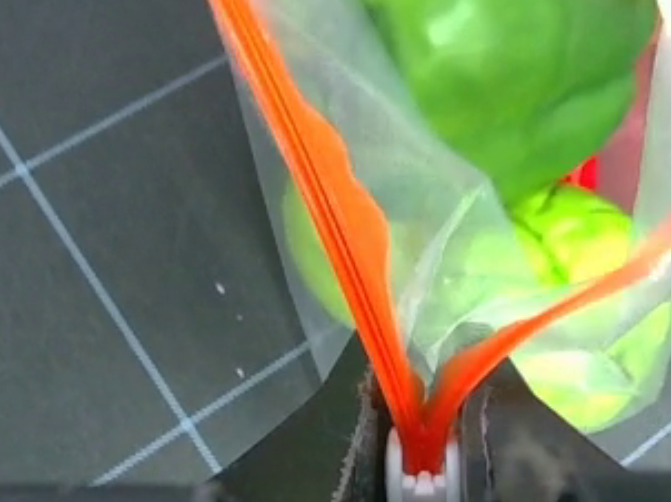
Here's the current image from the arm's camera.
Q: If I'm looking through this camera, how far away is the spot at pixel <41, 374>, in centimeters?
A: 31.7 cm.
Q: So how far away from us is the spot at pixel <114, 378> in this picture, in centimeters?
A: 31.9 cm.
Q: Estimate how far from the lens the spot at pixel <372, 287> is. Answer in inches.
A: 4.3 in.
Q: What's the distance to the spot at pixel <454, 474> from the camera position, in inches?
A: 4.2 in.
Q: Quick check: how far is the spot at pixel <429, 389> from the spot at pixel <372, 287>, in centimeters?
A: 1.5 cm.
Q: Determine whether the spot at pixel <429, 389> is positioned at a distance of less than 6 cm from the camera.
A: No.
